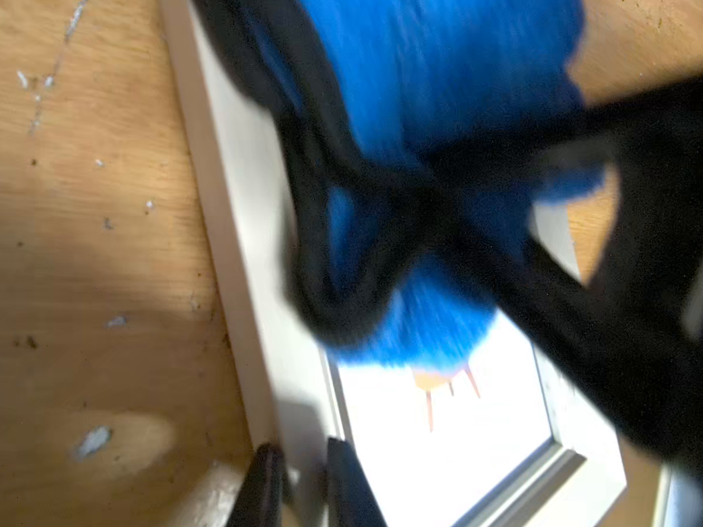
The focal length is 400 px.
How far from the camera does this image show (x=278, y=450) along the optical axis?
0.086m

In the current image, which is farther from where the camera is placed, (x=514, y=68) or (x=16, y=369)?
(x=514, y=68)

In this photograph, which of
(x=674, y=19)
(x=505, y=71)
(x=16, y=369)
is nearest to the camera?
(x=16, y=369)

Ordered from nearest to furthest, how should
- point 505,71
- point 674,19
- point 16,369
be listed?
point 16,369
point 505,71
point 674,19

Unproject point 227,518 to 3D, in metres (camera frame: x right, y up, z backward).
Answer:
(-0.022, -0.041, -0.070)

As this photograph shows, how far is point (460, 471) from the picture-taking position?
0.473ft

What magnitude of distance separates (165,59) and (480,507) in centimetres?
16.3

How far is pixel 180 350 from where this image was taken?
9.6 cm

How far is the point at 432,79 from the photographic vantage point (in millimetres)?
94

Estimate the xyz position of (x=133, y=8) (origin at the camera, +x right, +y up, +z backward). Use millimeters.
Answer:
(-55, 61, -90)

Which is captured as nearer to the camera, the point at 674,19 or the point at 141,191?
the point at 141,191

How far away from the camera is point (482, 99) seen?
9.7 centimetres

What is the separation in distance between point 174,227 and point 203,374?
0.036 m

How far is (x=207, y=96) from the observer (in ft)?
0.292

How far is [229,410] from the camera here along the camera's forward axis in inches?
4.09

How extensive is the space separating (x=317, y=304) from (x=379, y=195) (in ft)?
0.092

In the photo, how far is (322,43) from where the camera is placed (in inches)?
3.40

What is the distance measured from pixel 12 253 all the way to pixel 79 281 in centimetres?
1.4

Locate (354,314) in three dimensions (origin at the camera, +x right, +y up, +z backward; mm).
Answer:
(0, -11, -94)

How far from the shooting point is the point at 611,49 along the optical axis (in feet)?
0.893

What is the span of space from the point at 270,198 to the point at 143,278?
0.036 meters

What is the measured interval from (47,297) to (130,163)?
1.34 inches
